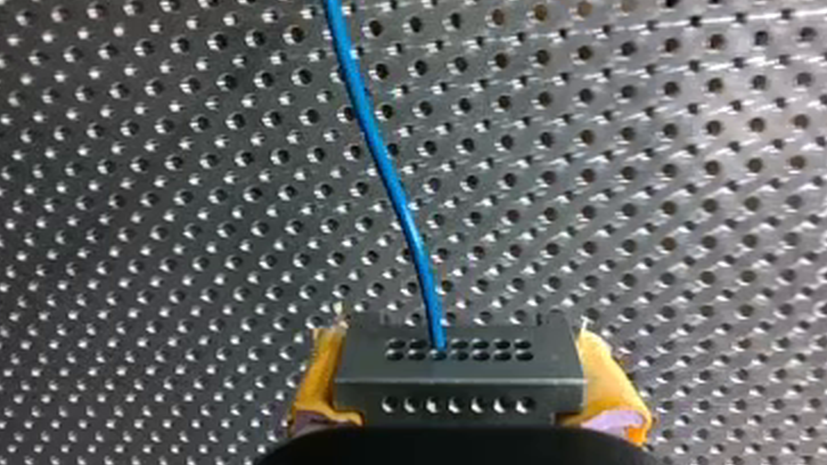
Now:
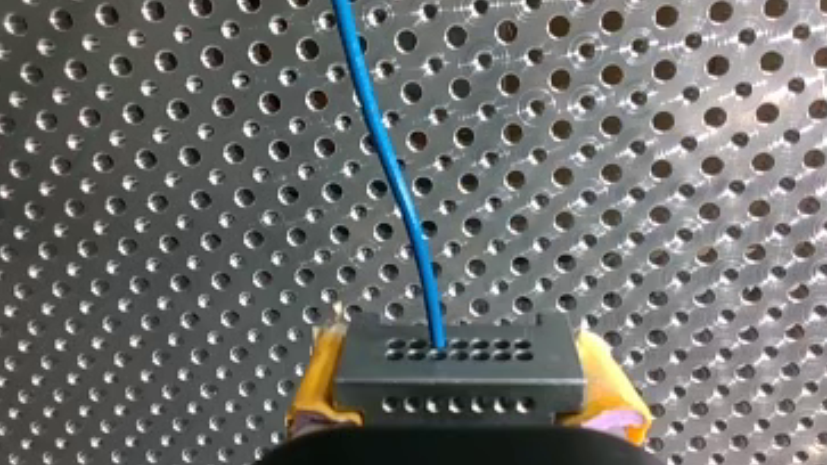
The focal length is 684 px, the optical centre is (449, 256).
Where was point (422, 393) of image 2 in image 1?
on the gripper
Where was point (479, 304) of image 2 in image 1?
hidden
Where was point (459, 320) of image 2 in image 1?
hidden
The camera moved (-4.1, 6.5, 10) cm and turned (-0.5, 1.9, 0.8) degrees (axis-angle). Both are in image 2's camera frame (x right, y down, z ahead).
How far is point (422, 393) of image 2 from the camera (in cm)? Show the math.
In image 1: it moves with the camera, so can't triangulate
Estimated depth ≈ 11.1 cm
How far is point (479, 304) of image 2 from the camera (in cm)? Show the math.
In image 1: hidden, so can't triangulate
Estimated depth ≈ 32.1 cm
